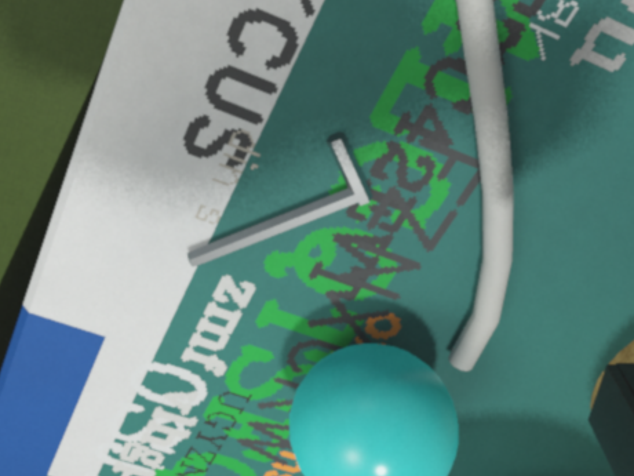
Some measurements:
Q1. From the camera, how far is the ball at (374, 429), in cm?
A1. 16.6 cm

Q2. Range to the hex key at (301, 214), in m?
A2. 0.170 m

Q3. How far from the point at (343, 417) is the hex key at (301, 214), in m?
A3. 0.045 m

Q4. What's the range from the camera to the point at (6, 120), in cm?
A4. 100.0 cm

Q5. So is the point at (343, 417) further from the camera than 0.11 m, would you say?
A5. yes

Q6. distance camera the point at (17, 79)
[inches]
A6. 38.2 in

